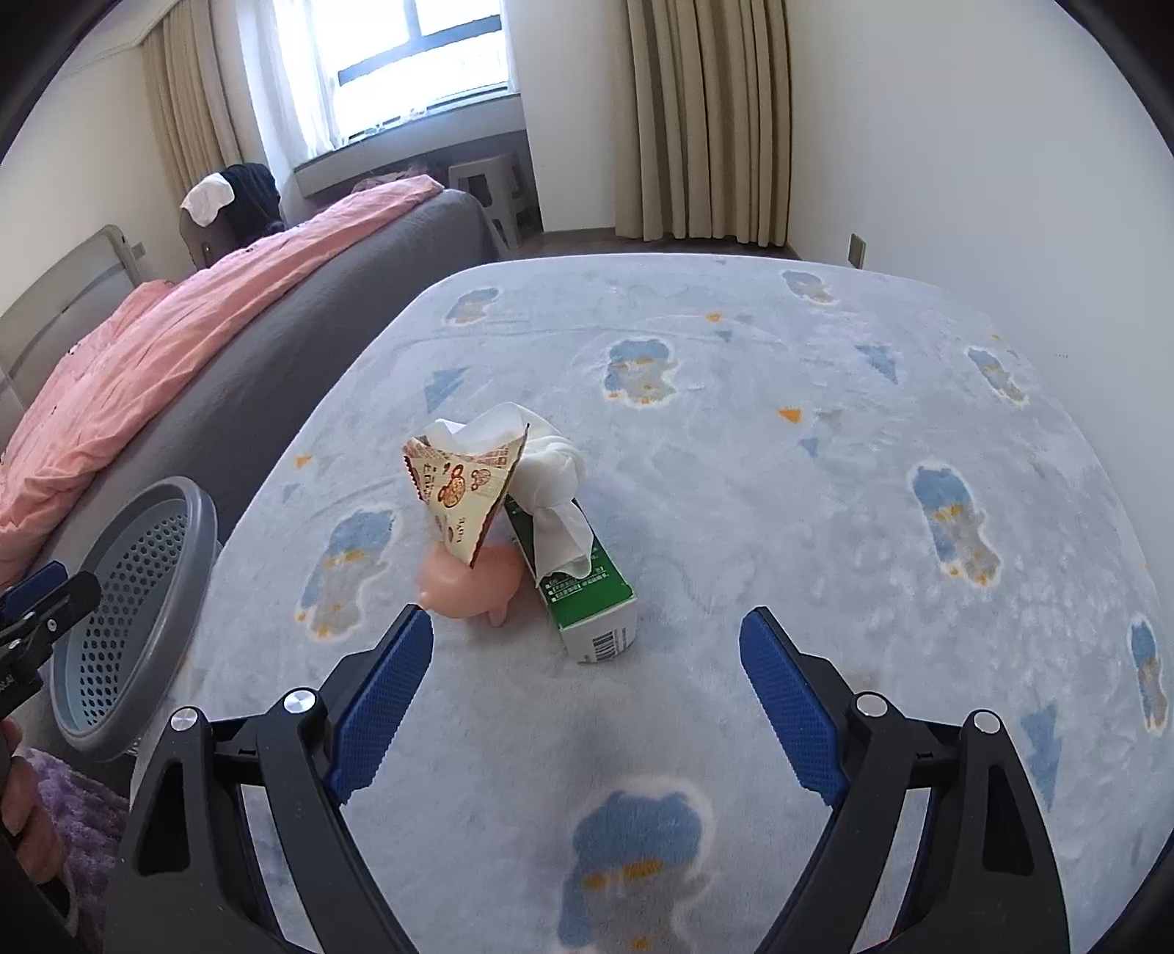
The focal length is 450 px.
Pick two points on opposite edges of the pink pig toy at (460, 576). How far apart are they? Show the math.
Actual span ≈ 4.0 cm
Opposite edges: (420, 569), (517, 588)
Span in the image = √((517 − 420)² + (588 − 569)²) = 99 px
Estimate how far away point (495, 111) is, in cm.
145.5
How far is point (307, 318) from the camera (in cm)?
53.2
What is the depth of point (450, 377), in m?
0.33
